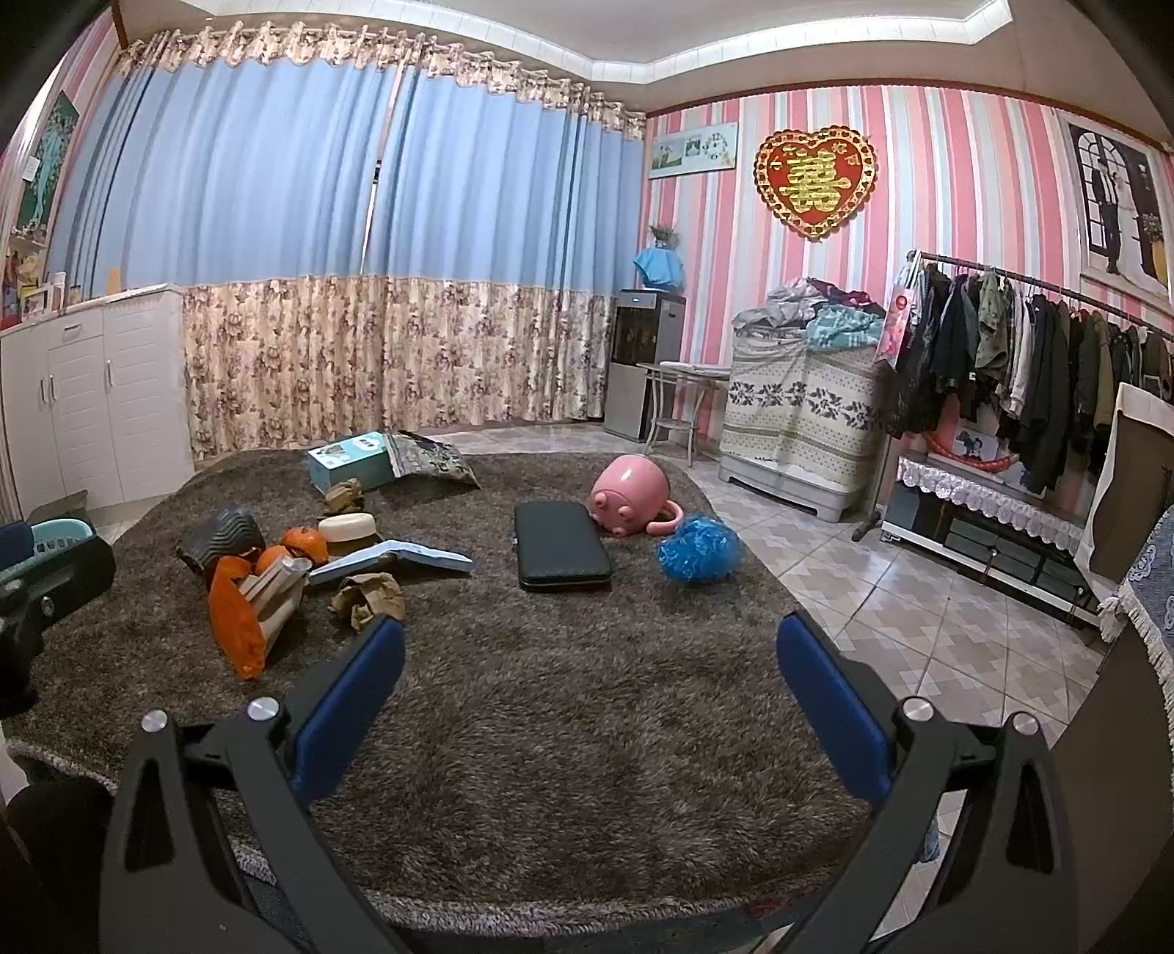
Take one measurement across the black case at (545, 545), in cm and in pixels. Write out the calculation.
True size ≈ 7.9 cm
Endpoints: (516, 547), (600, 542)
Size in pixels = √((600 - 516)² + (547 - 542)²) = 84 px
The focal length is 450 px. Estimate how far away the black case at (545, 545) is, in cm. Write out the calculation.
Distance from the camera = focal length × true size / size in pixels = 450 × 7.9 / 84 = 42.3 cm
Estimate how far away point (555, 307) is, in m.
2.85
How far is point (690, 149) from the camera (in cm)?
255.9
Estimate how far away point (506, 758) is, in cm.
20.8
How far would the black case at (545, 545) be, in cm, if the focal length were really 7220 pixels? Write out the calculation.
Distance from the camera = focal length × true size / size in pixels = 7220 × 7.9 / 84 = 679.0 cm
